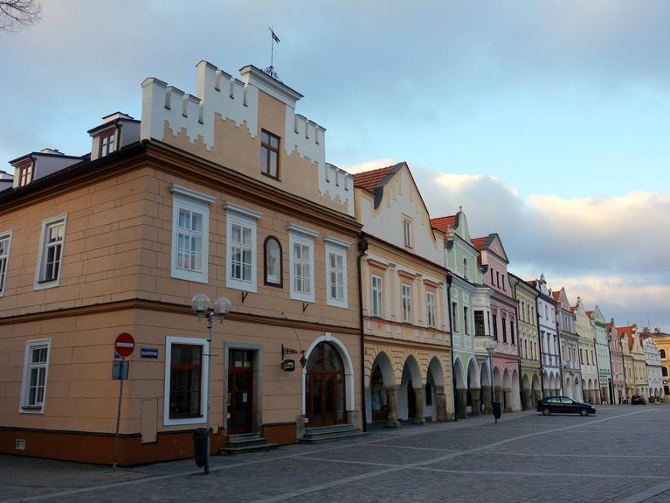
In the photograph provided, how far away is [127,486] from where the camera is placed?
1209 centimetres

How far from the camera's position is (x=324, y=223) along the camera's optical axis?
23.1 m

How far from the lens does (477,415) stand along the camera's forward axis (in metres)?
37.9

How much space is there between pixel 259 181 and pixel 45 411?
30.2 ft

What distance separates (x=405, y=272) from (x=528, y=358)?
2708 centimetres

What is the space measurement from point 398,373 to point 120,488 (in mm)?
17396

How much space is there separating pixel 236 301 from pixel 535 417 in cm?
2686

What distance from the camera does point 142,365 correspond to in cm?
1523

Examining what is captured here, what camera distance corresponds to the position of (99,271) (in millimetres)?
16470

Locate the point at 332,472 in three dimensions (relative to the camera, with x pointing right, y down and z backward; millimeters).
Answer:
(-58, 5204, -14080)

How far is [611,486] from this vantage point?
11.6 m

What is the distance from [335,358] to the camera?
23.4 metres

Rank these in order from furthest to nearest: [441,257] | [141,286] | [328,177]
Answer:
[441,257], [328,177], [141,286]

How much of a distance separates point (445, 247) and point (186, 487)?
26.7 m

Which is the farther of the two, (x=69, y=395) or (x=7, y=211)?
(x=7, y=211)

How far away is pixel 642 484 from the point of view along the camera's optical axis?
39.0 feet

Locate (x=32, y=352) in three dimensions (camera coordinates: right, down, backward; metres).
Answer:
(-8.98, 3.01, -17.87)

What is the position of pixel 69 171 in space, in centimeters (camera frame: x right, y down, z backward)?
(-785, -235, -1776)

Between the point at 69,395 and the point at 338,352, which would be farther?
the point at 338,352

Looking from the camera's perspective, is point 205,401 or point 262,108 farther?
point 262,108

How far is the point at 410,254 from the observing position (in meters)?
30.0

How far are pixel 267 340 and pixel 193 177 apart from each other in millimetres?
5753

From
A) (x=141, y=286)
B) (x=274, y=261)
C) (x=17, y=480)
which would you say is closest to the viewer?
(x=17, y=480)
